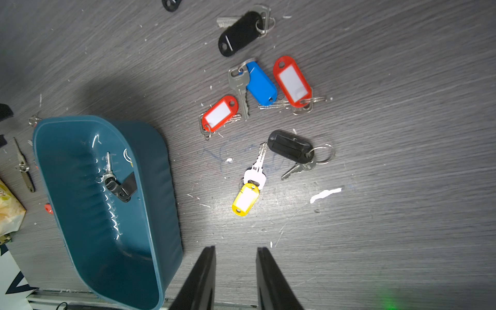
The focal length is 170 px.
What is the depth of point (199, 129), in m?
0.217
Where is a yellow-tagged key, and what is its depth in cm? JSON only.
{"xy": [247, 197], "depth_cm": 21.3}
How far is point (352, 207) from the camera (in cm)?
18.3
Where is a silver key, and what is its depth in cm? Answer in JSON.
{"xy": [238, 81], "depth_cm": 18.4}
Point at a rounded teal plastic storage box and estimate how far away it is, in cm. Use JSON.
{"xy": [121, 238], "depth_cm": 29.8}
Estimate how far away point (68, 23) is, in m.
0.241
